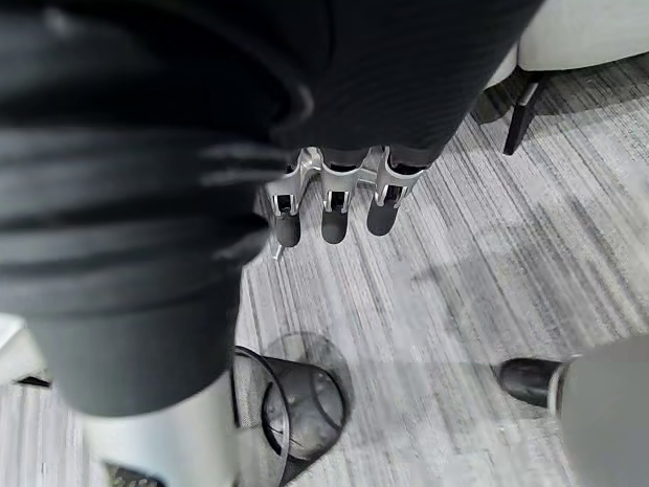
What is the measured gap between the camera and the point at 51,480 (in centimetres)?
91.6

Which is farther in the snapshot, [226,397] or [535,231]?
[535,231]

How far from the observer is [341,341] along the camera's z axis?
0.64 m

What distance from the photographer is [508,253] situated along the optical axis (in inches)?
22.24

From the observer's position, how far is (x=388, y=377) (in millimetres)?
580

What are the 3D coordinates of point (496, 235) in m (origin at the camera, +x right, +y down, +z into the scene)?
(0.313, -0.014, 0.581)

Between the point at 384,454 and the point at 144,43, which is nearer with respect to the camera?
the point at 144,43

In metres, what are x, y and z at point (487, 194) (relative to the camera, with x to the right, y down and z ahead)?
(0.310, -0.093, 0.611)

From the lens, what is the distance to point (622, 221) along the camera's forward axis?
516 mm

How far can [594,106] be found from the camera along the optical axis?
0.59 m

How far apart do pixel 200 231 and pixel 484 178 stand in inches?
26.47

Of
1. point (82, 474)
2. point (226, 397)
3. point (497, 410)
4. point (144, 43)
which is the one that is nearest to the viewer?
point (144, 43)

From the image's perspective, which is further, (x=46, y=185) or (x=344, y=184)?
(x=344, y=184)

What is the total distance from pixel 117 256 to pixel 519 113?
2.190 feet

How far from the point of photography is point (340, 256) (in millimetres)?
703

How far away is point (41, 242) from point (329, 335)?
25.58 inches

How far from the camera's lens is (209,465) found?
60 millimetres

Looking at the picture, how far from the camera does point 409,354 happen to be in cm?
57.7

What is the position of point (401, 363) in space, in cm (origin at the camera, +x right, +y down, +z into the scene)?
(14.3, 22.5, 57.9)

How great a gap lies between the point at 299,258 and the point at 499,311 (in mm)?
426

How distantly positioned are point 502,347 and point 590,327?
0.13 m

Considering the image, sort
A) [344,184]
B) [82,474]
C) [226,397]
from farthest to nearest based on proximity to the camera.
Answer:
[82,474] > [344,184] > [226,397]

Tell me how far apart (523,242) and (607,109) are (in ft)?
0.96
